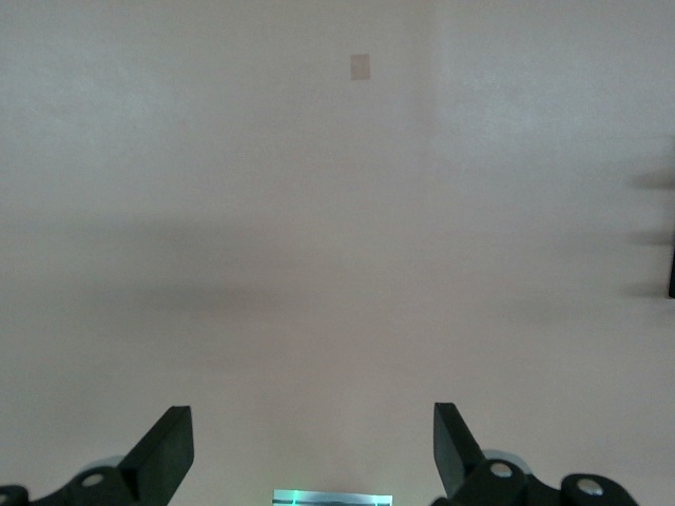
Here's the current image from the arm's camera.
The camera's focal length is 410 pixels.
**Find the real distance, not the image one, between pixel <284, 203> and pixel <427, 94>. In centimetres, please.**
The segment joining pixel <284, 203> and pixel <427, 94> has a length of 22.9 cm.

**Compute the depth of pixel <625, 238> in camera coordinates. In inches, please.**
Pixel <625, 238> is at a depth of 21.4 in.

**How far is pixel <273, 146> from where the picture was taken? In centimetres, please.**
Pixel <273, 146> has a depth from the camera of 52.4 cm.

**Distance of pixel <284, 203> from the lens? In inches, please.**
Pixel <284, 203> is at a depth of 21.3 in.

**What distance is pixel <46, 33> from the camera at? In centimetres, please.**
Pixel <46, 33> is at a depth of 49.9 cm.

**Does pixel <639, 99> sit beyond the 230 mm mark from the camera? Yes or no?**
yes

